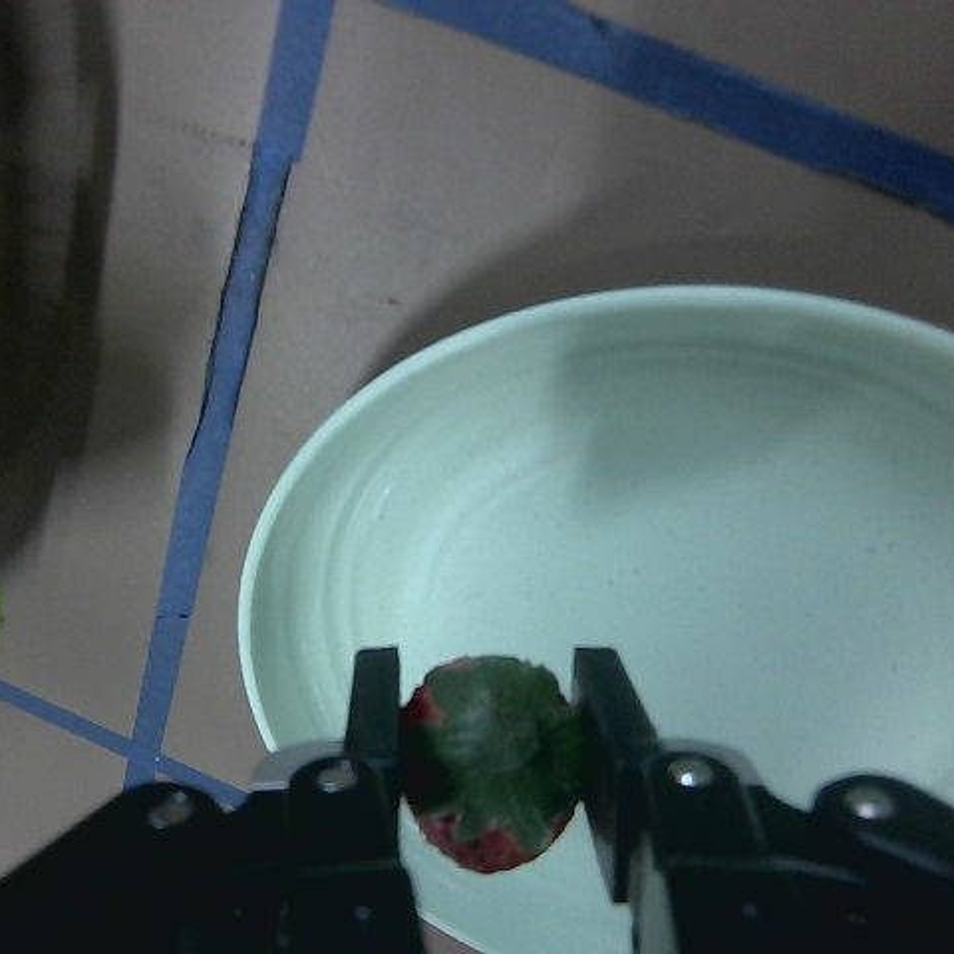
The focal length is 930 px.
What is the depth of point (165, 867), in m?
0.10
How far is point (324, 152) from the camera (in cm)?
17.7
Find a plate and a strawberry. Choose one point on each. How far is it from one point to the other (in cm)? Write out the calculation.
Plate: pixel (768, 491), depth ≈ 18.0 cm
Strawberry: pixel (489, 730), depth ≈ 13.1 cm
Offset in the image plane ≈ 6.6 cm
Depth offset = 18.0 - 13.1 = 4.9 cm
Straight-line distance = √(offset in the image plane² + depth offset²) = √(6.6² + 4.9²) = 8.2 cm
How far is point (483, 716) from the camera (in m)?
0.13
